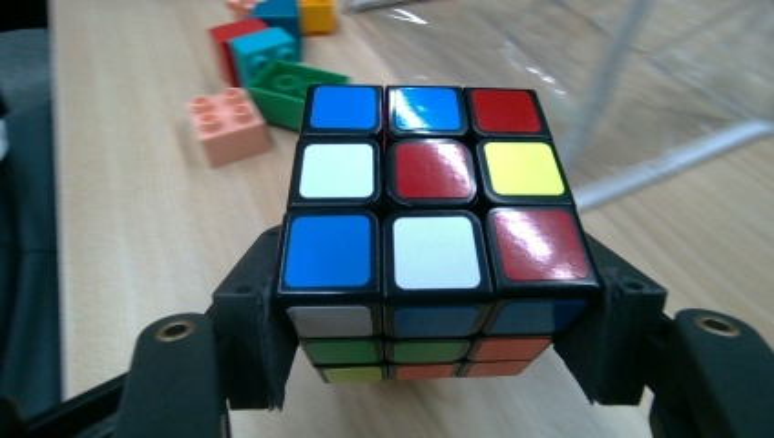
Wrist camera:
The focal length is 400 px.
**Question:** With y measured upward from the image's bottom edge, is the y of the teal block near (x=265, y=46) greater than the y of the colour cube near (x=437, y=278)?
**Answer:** yes

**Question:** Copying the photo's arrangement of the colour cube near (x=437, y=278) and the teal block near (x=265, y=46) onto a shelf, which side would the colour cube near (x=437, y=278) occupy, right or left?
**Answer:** right

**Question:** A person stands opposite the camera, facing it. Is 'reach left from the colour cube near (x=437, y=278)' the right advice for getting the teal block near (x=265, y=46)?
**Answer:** no

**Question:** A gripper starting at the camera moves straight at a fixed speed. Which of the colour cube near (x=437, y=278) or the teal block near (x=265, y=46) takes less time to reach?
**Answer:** the colour cube

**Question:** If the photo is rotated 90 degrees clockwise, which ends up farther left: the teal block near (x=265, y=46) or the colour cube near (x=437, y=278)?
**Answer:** the colour cube

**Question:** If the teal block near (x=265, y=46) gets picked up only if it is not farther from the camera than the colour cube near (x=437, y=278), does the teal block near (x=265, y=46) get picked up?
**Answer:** no

